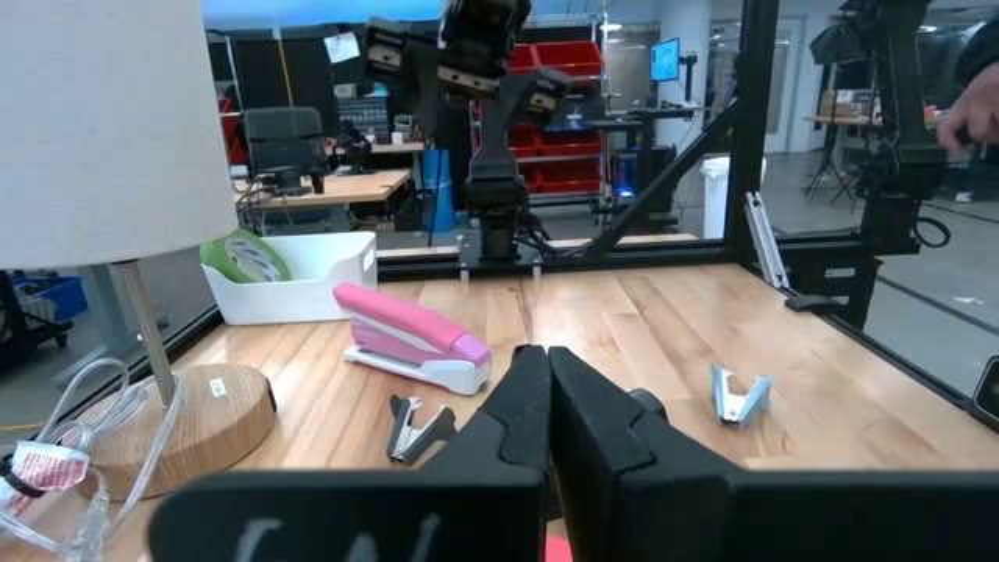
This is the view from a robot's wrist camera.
Depth-wise, along the approach, the pink stapler lies in front of the fingers by 32.9 cm.
Compared with the fingertips, the pink stapler sits off to the side by 9.5 cm to the left.
